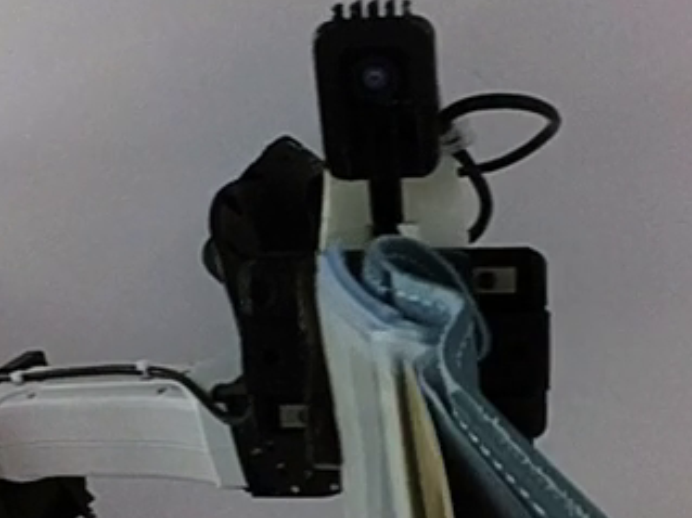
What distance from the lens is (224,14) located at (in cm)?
56.8

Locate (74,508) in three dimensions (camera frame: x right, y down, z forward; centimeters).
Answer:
(-18.7, 16.5, 46.6)

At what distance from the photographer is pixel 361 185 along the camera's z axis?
237 mm

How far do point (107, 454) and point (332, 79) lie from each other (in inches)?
10.40

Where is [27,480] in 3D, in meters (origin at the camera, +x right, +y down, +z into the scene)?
(-0.196, 0.130, 0.412)

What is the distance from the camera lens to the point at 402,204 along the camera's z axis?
0.786 ft

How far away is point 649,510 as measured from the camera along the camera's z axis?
1.865ft

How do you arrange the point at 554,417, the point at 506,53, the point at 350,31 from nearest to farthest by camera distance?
the point at 350,31 → the point at 506,53 → the point at 554,417

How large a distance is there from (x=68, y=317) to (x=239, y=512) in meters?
0.233

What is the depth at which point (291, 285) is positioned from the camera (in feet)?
0.744

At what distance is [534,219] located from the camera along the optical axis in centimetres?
54.9

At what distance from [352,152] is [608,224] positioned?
1.198ft

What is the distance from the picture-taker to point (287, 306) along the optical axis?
22.9 centimetres

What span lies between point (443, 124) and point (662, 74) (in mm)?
365

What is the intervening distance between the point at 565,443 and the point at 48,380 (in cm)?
39.6

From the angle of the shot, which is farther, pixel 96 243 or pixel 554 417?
pixel 96 243

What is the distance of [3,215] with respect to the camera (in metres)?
0.640

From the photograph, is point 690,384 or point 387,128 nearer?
point 387,128

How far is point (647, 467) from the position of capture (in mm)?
563

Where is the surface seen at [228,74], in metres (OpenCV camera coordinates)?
(-0.094, -0.145, 0.576)

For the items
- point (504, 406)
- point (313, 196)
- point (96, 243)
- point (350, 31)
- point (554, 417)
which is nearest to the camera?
point (350, 31)

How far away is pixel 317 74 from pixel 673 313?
1.397 feet
